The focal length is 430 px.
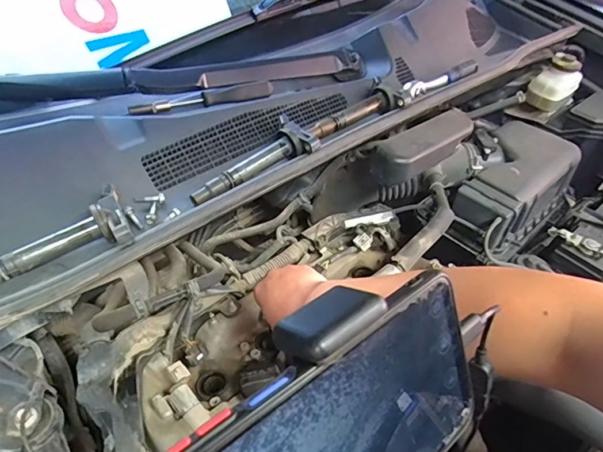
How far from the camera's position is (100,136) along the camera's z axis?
0.48m

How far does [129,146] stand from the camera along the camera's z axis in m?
0.49

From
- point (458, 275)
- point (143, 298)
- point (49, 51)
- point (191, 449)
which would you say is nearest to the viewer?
point (191, 449)

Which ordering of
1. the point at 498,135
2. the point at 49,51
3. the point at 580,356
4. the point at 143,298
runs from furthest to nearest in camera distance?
the point at 49,51, the point at 498,135, the point at 143,298, the point at 580,356

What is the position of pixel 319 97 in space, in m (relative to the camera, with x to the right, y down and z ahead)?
(0.025, -0.187, 0.619)

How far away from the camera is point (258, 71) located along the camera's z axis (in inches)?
24.29

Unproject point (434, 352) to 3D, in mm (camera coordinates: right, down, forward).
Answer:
(53, 50, 168)

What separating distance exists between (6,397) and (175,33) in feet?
3.77

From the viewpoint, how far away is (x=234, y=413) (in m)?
0.12

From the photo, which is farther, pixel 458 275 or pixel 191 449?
pixel 458 275

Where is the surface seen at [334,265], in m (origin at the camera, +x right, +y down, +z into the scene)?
(0.058, 0.070, 0.745)

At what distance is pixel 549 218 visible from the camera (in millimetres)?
925

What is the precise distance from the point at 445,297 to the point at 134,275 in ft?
1.26

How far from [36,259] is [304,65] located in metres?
0.45

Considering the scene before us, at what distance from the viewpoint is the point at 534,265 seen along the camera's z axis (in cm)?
78.1

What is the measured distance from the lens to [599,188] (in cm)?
99.8

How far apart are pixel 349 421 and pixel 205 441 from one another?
0.169 feet

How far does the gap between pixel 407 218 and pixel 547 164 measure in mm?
283

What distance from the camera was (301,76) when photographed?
66.3 cm

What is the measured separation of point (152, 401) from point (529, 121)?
97.1cm

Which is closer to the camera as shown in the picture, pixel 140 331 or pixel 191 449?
pixel 191 449

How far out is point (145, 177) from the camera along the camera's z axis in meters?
0.49

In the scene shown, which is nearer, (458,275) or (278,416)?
(278,416)
